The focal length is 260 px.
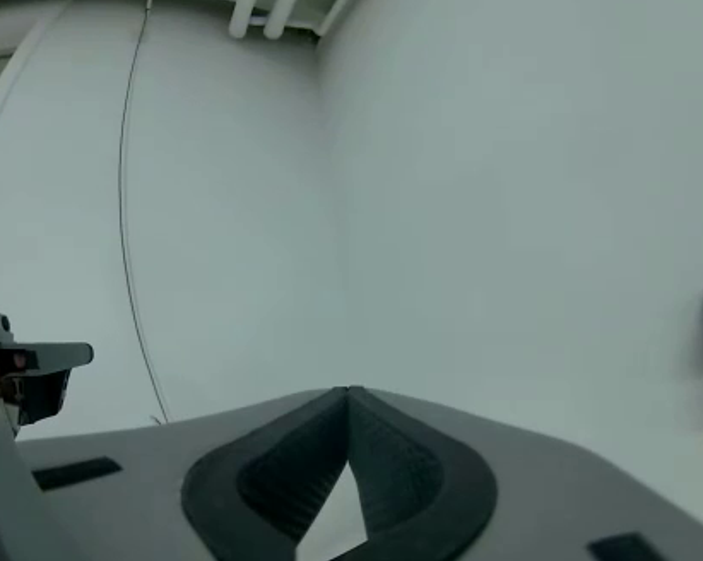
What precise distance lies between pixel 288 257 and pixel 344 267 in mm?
238

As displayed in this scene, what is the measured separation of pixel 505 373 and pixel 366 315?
532 millimetres

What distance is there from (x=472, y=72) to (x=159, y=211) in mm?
1045

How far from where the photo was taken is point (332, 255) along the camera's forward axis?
109.3 centimetres

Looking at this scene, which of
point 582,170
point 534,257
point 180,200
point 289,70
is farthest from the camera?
point 289,70

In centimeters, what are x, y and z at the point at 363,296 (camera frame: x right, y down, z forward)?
(4.5, 6.2, 97.5)

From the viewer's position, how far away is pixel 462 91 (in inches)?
21.11

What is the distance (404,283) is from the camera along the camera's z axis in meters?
0.789

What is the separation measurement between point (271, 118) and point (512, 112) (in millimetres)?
1000

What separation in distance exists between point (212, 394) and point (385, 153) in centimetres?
99.5

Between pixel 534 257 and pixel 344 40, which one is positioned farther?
pixel 344 40

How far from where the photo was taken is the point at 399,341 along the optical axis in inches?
32.50

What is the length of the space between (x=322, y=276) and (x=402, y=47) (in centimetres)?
91.0

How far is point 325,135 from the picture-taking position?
1150 millimetres

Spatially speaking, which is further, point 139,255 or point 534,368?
point 139,255

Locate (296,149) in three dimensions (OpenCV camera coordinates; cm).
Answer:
(-25.0, -59.4, 107.2)

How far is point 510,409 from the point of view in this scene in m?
0.516

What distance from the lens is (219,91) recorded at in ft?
2.960

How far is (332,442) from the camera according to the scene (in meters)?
0.100

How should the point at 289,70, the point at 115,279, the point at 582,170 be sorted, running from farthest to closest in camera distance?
the point at 289,70 > the point at 115,279 > the point at 582,170

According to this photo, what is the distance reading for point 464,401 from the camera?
62.4 cm

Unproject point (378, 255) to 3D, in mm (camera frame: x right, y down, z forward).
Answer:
(95, -85, 883)

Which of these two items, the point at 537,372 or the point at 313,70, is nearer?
the point at 537,372
